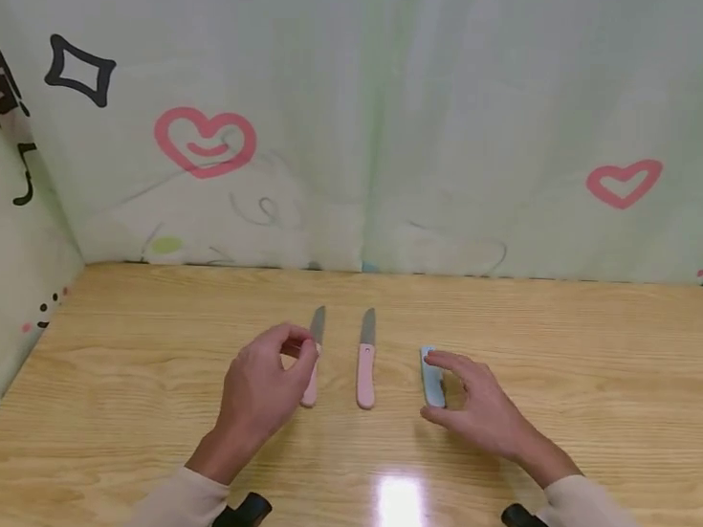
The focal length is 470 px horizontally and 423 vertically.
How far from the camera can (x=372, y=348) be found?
637 mm

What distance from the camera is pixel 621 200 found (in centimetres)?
62.0

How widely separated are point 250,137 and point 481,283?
16.49 inches

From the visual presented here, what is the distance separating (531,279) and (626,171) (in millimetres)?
226

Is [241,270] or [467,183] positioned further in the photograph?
[241,270]

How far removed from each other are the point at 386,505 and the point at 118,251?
55.6cm

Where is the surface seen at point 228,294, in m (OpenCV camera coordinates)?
(-0.186, 0.052, 0.698)

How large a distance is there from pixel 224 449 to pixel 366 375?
0.840ft

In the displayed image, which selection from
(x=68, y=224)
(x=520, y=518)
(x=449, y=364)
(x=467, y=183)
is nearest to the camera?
(x=520, y=518)

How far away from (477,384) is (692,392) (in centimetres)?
32.0

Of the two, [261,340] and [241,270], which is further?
[241,270]

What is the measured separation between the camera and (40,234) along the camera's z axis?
616 mm

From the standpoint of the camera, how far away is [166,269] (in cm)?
74.0

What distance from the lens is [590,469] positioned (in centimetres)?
52.6

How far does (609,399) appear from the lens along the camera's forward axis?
23.33 inches

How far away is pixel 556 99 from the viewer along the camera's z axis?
0.528 meters

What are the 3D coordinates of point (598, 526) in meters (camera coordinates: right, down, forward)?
(0.205, 0.244, 0.387)

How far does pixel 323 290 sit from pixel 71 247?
0.387 metres

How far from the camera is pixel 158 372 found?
60.5 centimetres

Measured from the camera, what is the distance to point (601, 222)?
2.139 ft

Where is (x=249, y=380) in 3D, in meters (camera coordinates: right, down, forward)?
(-0.093, 0.117, 0.418)

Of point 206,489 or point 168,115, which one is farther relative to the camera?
point 168,115

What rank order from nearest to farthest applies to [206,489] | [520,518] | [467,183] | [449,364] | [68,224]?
[206,489] → [520,518] → [449,364] → [467,183] → [68,224]
